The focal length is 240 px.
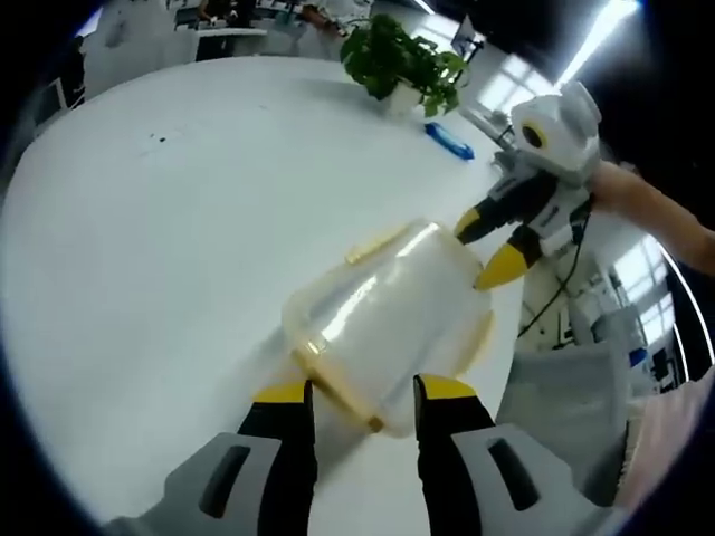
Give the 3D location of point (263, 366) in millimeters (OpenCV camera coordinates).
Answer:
(-77, 75, 157)

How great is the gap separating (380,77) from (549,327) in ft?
8.409

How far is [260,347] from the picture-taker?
0.164m

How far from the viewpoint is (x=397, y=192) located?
0.353m

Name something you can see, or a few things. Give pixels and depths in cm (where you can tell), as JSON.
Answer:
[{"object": "white counter", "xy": [168, 223], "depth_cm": 17.1}, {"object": "clear container", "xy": [385, 318]}]

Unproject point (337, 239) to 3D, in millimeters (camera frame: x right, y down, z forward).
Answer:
(-29, -31, 253)

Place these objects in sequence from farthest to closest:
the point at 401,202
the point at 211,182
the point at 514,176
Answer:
the point at 401,202 > the point at 211,182 > the point at 514,176

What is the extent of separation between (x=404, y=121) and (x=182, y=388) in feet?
2.504

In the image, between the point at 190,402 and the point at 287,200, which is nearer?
the point at 190,402

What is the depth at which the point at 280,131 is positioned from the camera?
0.323 meters

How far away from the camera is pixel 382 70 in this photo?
0.438m

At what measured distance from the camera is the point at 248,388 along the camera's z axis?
14.3cm

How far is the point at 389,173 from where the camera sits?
0.376 metres

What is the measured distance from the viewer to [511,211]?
199 millimetres

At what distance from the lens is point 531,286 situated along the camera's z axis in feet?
6.684

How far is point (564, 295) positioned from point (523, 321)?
5.481ft

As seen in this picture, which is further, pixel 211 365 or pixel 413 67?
pixel 413 67

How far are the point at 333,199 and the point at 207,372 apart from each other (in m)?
0.234
